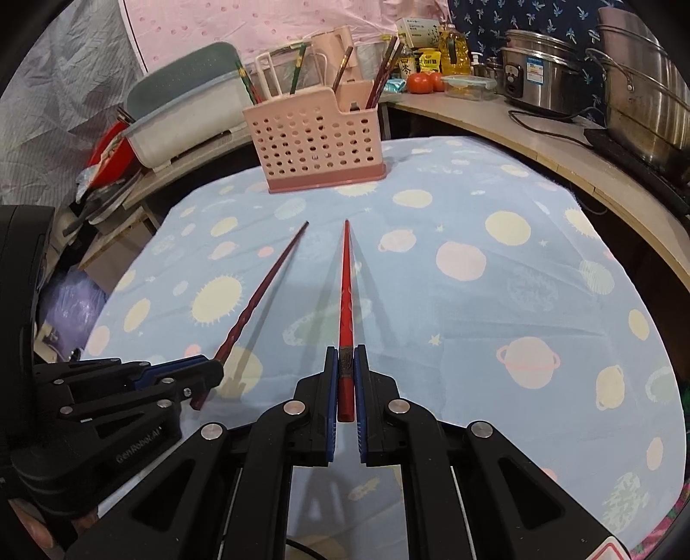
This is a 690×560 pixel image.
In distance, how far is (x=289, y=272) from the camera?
25.9 centimetres

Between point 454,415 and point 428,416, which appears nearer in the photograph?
point 428,416

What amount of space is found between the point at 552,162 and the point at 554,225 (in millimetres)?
159

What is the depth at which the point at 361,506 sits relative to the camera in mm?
116

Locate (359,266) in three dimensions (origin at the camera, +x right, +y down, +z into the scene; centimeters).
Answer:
(1.1, -2.1, 24.5)

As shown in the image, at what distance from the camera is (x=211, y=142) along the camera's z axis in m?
0.604

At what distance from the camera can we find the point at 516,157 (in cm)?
37.4

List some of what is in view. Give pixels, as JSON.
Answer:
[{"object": "curved wooden counter", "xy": [561, 147]}, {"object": "bright red chopstick", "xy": [345, 293]}, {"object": "rice cooker", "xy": [539, 82]}]

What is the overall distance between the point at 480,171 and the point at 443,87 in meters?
0.628

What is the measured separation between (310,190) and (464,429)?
36.6 centimetres

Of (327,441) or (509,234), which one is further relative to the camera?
(509,234)

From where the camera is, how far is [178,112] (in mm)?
481

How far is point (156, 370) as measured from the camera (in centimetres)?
12.1

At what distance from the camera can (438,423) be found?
0.070m

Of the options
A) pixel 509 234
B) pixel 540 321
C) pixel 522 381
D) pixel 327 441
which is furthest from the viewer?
pixel 509 234

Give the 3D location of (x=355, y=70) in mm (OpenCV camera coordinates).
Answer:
(25, -703, 642)

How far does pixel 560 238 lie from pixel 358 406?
28.5cm

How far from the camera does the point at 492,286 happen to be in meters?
0.202
